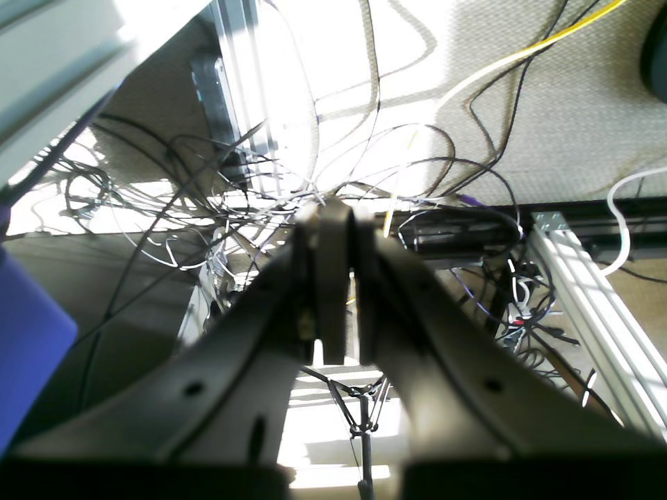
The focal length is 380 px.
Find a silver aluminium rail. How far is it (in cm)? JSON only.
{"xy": [602, 312], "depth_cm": 58.8}
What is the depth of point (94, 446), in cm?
4.8
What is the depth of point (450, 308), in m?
0.078
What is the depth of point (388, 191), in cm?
71.8
